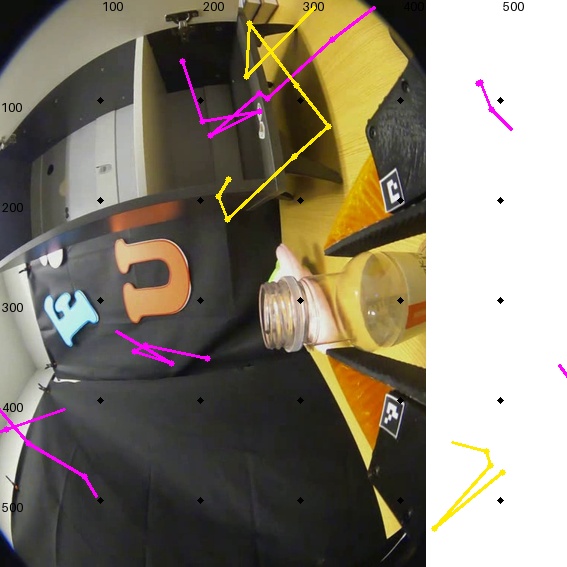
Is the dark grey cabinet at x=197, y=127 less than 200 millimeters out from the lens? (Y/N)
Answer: N
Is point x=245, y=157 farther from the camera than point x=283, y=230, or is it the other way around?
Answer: Point x=283, y=230 is more distant.
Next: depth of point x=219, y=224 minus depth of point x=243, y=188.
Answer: by 408 millimeters
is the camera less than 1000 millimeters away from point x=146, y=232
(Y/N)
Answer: Y
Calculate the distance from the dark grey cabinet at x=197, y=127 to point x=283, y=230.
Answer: Close to 380 millimeters.
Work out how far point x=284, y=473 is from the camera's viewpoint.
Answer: About 512 millimeters from the camera.
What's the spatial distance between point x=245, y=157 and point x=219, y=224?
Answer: ~270 millimeters
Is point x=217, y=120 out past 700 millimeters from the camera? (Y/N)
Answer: N
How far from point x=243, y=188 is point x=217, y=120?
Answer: The distance is about 331 millimeters.
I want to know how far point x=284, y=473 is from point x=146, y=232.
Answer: Just about 878 millimeters.
